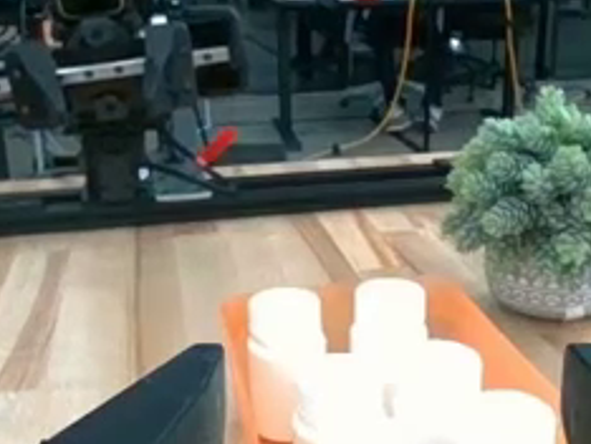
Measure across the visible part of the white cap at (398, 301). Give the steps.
Physical size ≈ 3.6 cm
Opposite edges: (354, 301), (425, 301)
Size in pixels = 425 − 354 = 71 px
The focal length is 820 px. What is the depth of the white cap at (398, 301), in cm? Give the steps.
Depth = focal length × physical size ÷ size in pixels = 820 × 3.6 ÷ 71 = 41.6 cm
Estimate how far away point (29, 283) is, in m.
0.628
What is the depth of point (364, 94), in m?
4.272
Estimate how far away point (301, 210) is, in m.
0.787
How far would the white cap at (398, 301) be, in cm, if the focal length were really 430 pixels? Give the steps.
Depth = focal length × physical size ÷ size in pixels = 430 × 3.6 ÷ 71 = 21.8 cm
